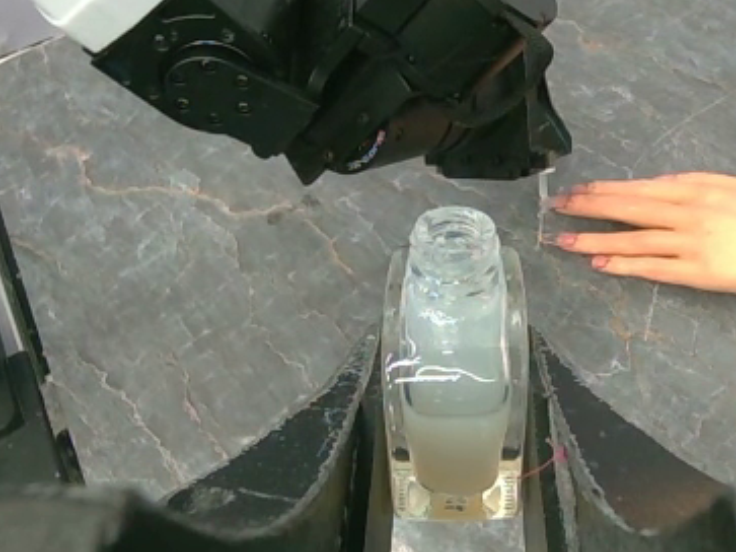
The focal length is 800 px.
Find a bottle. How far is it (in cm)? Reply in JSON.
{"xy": [455, 346], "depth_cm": 11.3}
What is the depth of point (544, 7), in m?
0.316
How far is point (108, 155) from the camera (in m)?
0.568
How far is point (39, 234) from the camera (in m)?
0.527
